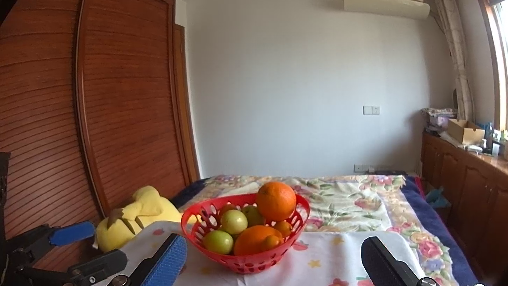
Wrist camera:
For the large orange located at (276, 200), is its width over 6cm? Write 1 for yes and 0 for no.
1
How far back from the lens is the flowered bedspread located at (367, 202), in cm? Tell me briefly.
112.4cm from the camera.
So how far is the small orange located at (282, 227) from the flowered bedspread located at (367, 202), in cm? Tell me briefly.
87.2cm
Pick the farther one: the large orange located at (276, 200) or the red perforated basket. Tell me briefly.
The more distant is the large orange.
